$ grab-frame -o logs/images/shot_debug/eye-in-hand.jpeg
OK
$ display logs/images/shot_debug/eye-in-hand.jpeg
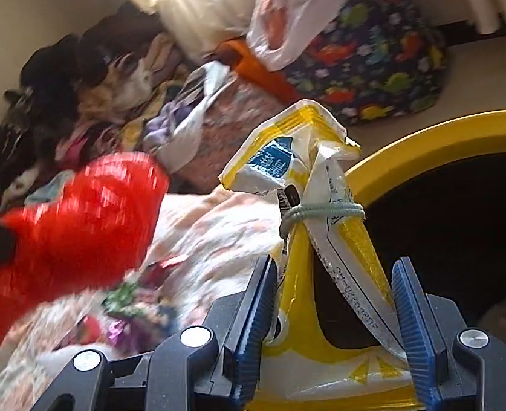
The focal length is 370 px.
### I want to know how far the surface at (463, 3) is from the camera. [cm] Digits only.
95.9

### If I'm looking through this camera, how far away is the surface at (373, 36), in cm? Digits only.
92.6

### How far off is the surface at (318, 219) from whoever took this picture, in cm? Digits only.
11.3

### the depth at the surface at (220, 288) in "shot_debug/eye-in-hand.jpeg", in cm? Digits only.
30.8

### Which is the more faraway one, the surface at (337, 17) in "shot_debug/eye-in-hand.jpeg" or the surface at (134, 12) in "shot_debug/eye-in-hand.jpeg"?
surface at (134, 12) in "shot_debug/eye-in-hand.jpeg"

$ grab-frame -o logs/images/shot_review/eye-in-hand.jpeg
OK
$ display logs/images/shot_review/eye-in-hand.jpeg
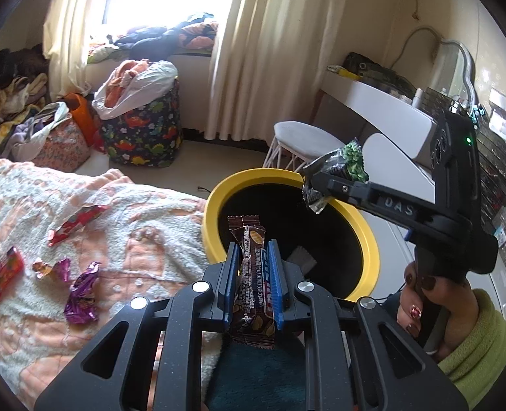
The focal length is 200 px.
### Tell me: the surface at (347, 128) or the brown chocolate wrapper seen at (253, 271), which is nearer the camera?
brown chocolate wrapper seen at (253, 271)

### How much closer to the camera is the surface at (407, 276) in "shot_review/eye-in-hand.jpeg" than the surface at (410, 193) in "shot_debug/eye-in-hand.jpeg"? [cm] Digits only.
11.0

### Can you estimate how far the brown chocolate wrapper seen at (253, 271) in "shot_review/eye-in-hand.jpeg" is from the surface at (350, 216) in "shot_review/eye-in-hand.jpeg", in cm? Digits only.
28.9

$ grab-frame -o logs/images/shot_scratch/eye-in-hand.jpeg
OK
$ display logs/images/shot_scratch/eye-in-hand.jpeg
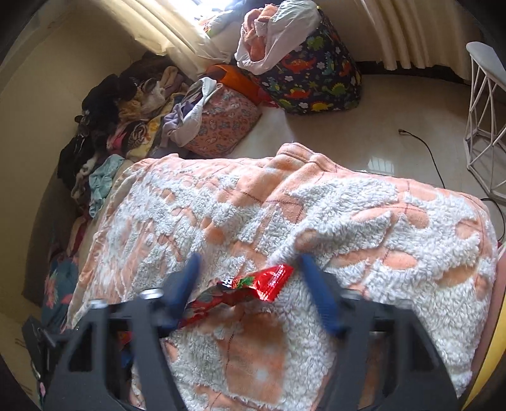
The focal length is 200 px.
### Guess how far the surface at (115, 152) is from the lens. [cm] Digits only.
119.3

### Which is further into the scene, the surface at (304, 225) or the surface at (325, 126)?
surface at (325, 126)

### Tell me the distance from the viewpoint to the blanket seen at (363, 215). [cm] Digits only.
10.8

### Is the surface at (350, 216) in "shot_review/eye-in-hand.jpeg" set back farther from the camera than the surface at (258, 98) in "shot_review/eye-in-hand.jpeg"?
no

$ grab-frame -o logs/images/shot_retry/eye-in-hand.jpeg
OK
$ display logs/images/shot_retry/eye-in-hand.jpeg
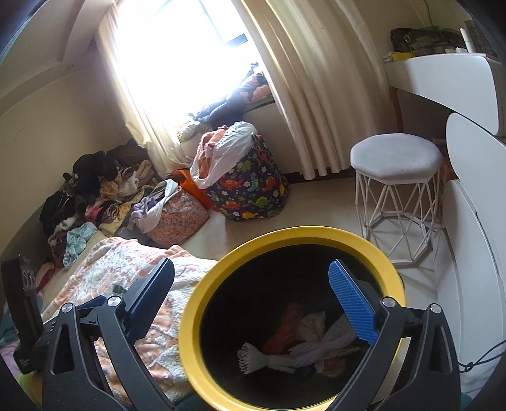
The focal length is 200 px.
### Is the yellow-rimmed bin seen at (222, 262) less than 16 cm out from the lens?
no

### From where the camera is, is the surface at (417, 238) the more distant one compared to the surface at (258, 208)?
no

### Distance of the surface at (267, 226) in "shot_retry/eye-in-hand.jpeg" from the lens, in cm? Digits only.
122.2

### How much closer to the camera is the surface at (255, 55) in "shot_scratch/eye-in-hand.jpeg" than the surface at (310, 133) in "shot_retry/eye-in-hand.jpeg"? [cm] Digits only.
37.9

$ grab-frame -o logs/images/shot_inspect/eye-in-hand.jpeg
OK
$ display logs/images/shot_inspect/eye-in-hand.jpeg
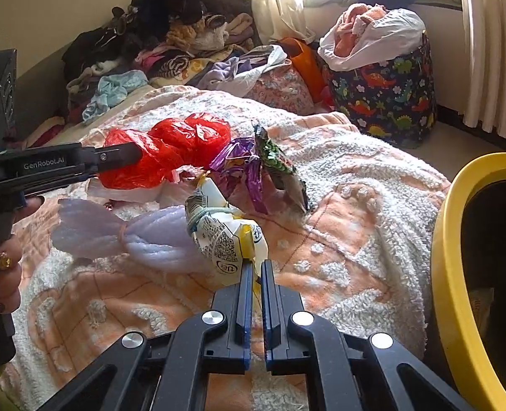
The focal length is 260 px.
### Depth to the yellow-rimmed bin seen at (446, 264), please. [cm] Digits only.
11.4

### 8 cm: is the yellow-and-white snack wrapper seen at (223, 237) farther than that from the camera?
yes

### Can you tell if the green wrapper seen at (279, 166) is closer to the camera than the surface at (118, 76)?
yes

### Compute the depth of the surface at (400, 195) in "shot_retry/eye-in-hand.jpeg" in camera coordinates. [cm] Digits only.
87.0

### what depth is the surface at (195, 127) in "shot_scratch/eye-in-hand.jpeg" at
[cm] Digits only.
101.1

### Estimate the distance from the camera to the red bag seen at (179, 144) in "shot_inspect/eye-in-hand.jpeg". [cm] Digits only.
21.1

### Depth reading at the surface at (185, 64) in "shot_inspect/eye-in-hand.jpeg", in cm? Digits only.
143.7

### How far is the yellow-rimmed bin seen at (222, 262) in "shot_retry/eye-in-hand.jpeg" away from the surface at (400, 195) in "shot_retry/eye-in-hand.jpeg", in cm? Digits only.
107.4

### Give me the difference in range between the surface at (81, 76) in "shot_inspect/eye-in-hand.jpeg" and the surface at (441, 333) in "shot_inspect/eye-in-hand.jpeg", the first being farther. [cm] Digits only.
111.2

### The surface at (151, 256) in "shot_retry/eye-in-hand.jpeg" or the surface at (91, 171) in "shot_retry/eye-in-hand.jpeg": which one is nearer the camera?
surface at (151, 256) in "shot_retry/eye-in-hand.jpeg"

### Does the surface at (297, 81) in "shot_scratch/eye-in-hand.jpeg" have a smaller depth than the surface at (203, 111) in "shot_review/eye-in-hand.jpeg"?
yes

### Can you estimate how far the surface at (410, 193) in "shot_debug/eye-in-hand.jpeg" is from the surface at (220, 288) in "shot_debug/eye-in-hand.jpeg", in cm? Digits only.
17.1

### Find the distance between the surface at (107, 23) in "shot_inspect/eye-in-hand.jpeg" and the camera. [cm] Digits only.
151.1

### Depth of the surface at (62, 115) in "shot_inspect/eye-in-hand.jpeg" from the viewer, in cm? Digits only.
148.3

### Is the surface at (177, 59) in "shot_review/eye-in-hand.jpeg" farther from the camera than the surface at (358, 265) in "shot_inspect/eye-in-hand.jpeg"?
yes

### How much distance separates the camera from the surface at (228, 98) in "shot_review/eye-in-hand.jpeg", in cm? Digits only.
107.0

